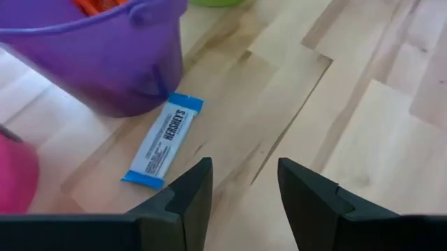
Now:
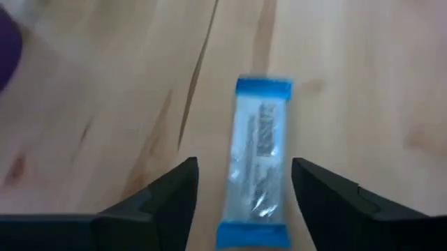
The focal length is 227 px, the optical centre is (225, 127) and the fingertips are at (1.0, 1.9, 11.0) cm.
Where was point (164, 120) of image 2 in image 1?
[249, 161]
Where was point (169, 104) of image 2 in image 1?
[255, 153]
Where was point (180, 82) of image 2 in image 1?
[267, 140]
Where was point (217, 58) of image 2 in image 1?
[297, 135]
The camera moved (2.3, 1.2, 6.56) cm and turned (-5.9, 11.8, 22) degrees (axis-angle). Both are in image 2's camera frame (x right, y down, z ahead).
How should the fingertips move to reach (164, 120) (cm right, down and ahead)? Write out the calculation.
In image 1: (249, 161)
Lens distortion: small
Corrected for the turn = (249, 161) rotated by (5.9, -11.8, -22) degrees = (210, 135)
Disparity in x = 210 - 164 = 46 px
Pixels from centre = 210 - 225 = -15 px
Depth = (focal length × move right - pixels from centre × move ahead) / disparity = (227 × 2.3 - (-15) × 6.56) / 46 = (522.1 - (-98.4)) / 46 = 620.5 / 46 = 13.5 cm
Right of the camera = (x - centre x) × depth / focal length = (164 - 225) × 13.5 / 227 = -3.6 cm
Down from the camera = (y - centre y) × depth / focal length = (120 - 127) × 13.5 / 227 = -0.4 cm
From the fingertips = (right, down, depth) - fingertips = (-3.6, -0.4, 13.5) - (1.0, 1.9, 11.0) = (-4.6, -2.3, 2.5) cm
Would closing now pinch that exact spot? no
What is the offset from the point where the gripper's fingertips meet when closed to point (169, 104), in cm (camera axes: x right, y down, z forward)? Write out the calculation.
In image 1: (255, 153)
Lens distortion: small
Corrected for the turn = (255, 153) rotated by (5.9, -11.8, -22) degrees = (212, 126)
Disparity in x = 212 - 169 = 43 px
Pixels from centre = 212 - 225 = -13 px
Depth = (focal length × move right - pixels from centre × move ahead) / disparity = (227 × 2.3 - (-13) × 6.56) / 43 = (522.1 - (-85.28)) / 43 = 607.38 / 43 = 14.1 cm
Right of the camera = (x - centre x) × depth / focal length = (169 - 225) × 14.1 / 227 = -3.5 cm
Down from the camera = (y - centre y) × depth / focal length = (104 - 127) × 14.1 / 227 = -1.4 cm
From the fingertips = (right, down, depth) - fingertips = (-3.5, -1.4, 14.1) - (1.0, 1.9, 11.0) = (-4.5, -3.3, 3.1) cm
Would closing now pinch that exact spot? no
